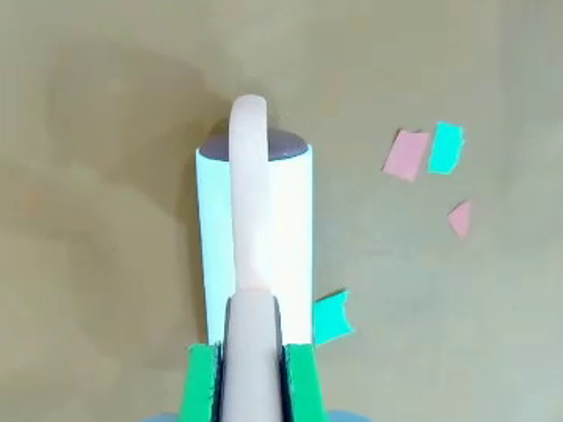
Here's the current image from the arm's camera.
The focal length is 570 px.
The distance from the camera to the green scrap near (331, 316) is 281 mm.
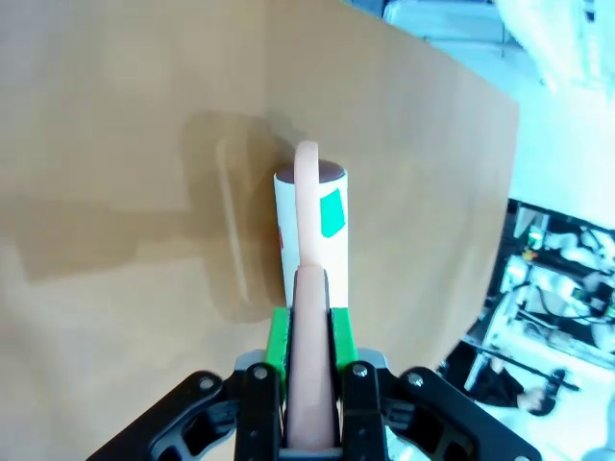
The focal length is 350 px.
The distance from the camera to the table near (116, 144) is 136 mm.
